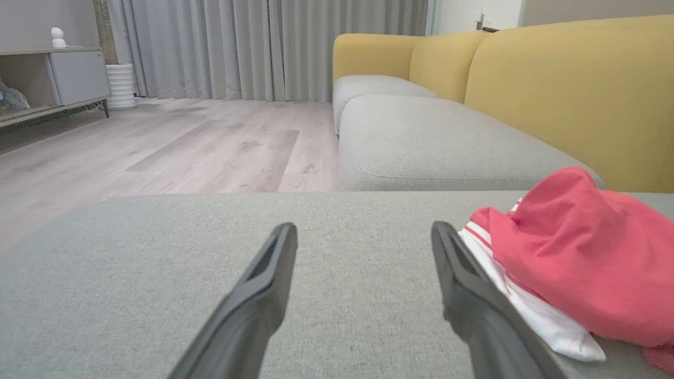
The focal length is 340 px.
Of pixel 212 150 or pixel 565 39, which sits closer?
pixel 565 39

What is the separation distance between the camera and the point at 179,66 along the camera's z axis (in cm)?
356.4

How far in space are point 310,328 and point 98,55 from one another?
3.014 meters

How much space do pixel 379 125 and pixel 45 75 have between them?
2.268m

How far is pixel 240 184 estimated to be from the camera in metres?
1.484

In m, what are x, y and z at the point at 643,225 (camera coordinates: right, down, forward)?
(0.232, 0.027, 0.234)

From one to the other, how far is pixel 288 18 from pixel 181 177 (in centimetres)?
247.0

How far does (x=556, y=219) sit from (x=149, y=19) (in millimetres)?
4088

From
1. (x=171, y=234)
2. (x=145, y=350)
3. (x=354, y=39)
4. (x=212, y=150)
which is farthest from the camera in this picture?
(x=354, y=39)

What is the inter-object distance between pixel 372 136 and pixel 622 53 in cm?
60.2

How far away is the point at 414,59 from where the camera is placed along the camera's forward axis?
100.87 inches

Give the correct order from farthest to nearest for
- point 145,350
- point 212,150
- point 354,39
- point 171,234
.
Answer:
1. point 354,39
2. point 212,150
3. point 171,234
4. point 145,350

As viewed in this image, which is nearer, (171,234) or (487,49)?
(171,234)

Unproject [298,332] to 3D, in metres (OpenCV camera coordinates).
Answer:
(-0.026, 0.096, 0.224)

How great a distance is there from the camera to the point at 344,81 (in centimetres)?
232.2

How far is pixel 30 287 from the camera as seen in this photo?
283mm

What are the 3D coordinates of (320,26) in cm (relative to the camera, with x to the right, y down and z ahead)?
(-15.5, -161.0, 342.4)

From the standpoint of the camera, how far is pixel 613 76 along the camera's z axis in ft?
2.409

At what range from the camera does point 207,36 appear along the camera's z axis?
136.38 inches

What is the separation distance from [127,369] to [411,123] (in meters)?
0.852

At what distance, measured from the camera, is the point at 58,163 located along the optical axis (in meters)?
1.688

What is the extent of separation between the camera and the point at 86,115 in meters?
2.714

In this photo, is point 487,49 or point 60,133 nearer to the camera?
point 487,49
